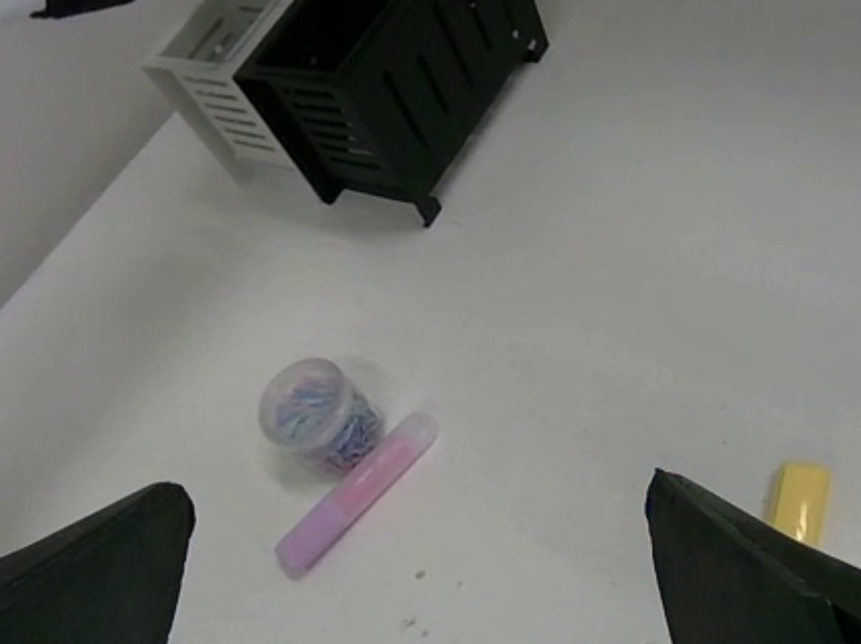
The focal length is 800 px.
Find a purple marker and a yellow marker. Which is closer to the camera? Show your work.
Purple marker: at (335, 513), depth: about 46.6 cm
Yellow marker: at (799, 503), depth: about 36.8 cm
Depths: 36.8 < 46.6
Closer: yellow marker
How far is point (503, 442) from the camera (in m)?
0.46
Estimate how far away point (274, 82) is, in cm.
51.5
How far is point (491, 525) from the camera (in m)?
0.44
